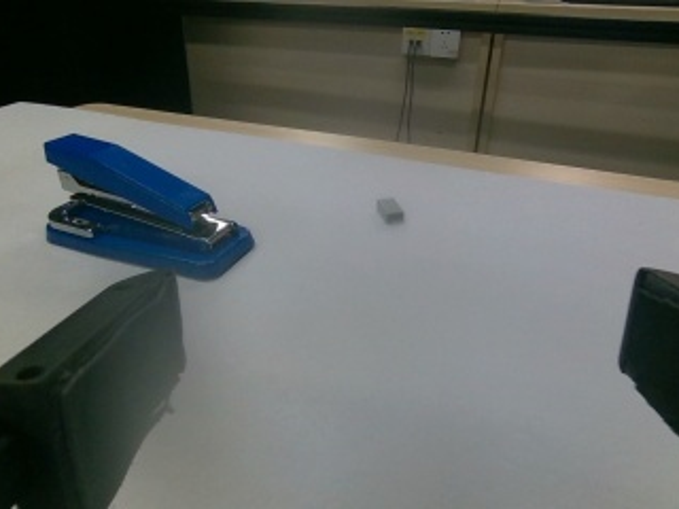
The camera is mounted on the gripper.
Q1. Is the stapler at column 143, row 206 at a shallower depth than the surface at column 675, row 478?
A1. No

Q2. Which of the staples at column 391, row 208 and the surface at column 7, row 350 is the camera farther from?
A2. The staples at column 391, row 208

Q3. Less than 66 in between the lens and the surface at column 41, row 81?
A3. Yes

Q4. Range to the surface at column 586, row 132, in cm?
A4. 135 cm

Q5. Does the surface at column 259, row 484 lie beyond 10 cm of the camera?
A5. Yes

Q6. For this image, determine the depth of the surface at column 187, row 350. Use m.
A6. 0.22 m

